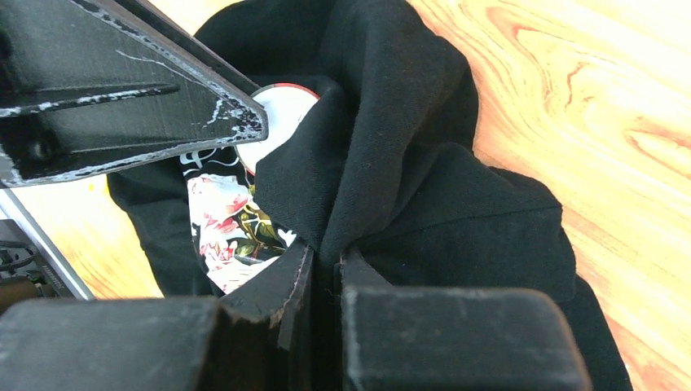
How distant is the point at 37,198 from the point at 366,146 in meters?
0.401

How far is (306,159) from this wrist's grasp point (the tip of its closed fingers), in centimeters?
3.9

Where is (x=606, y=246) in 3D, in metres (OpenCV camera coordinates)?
(0.143, 0.029, 0.187)

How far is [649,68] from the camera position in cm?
18.1

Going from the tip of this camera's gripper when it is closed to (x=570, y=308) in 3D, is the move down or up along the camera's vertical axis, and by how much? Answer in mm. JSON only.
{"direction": "down", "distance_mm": 40}

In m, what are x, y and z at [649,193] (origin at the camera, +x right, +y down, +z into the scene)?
(0.160, 0.000, 0.181)

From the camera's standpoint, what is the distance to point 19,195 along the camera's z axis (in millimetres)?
371

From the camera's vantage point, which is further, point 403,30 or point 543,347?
point 403,30

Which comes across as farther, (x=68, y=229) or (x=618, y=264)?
(x=68, y=229)

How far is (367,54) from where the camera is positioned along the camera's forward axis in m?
0.152

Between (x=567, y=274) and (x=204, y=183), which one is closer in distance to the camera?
(x=567, y=274)

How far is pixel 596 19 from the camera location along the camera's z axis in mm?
189

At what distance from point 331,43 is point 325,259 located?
0.154 meters

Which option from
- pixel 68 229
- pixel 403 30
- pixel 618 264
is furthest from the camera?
pixel 68 229

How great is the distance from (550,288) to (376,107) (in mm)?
127

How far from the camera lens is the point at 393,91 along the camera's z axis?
0.141 m

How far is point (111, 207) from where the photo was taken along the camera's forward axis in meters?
0.322

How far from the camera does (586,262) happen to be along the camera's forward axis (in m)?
0.190

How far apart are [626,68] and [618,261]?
103 millimetres

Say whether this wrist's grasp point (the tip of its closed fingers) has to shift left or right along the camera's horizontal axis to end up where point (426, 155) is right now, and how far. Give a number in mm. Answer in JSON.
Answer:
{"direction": "right", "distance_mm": 47}

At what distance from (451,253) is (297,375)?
12.3 centimetres

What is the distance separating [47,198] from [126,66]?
34.2cm

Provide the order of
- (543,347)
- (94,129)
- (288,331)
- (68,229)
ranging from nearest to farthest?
(543,347) → (288,331) → (94,129) → (68,229)

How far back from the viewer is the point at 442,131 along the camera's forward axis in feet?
0.637

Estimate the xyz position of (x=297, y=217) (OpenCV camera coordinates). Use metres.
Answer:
(-0.015, 0.008, 0.120)

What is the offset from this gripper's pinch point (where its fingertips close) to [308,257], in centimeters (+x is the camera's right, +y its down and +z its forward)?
(-0.4, 0.1, -4.2)

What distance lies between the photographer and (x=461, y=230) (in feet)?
0.564
